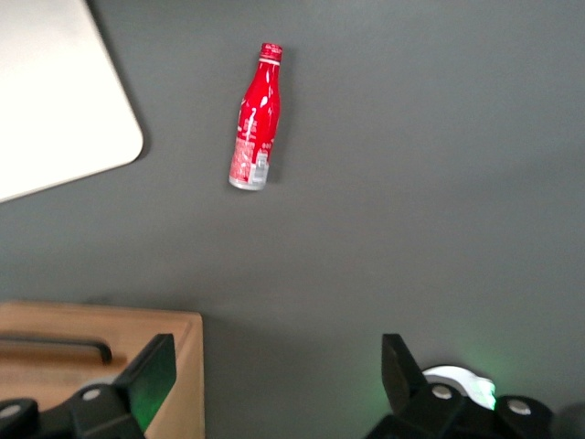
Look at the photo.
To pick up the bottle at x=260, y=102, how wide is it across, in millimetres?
50
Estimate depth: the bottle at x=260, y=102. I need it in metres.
0.444
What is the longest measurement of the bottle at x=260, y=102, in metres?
0.185
